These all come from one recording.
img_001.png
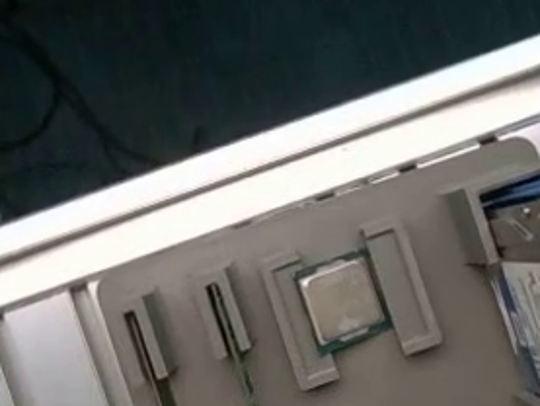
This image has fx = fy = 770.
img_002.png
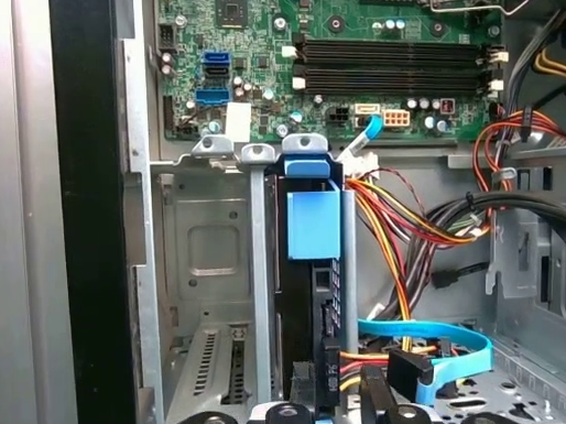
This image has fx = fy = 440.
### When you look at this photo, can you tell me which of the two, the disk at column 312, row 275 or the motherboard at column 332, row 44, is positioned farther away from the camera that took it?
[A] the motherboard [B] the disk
A

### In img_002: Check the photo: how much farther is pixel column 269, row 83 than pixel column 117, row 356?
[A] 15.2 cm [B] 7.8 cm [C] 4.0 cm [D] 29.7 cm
A

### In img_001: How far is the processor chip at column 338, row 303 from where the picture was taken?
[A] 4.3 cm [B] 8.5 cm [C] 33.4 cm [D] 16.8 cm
C

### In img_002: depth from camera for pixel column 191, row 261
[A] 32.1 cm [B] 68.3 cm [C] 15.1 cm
A

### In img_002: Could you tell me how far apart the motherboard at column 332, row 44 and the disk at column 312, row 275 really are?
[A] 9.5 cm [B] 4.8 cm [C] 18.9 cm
C

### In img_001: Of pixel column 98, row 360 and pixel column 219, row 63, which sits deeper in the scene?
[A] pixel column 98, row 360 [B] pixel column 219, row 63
B

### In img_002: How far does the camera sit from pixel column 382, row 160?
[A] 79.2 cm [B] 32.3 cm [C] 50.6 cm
B

